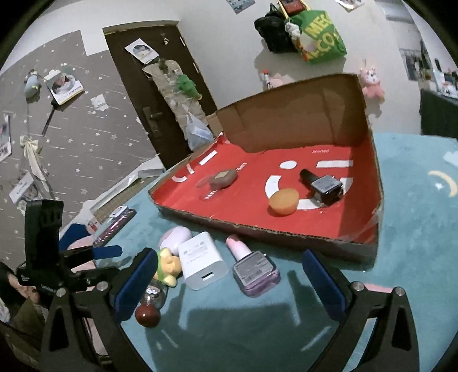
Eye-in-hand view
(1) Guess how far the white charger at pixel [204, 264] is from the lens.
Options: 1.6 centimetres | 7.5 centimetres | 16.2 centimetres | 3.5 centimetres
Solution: 16.2 centimetres
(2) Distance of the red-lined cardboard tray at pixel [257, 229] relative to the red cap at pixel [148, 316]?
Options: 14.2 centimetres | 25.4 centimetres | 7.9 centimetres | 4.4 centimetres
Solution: 14.2 centimetres
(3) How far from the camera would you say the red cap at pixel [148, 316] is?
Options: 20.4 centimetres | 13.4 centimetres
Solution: 13.4 centimetres
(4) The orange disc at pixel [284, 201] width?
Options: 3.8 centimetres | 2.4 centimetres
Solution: 3.8 centimetres
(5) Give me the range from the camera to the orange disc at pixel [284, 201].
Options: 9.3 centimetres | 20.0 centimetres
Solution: 20.0 centimetres
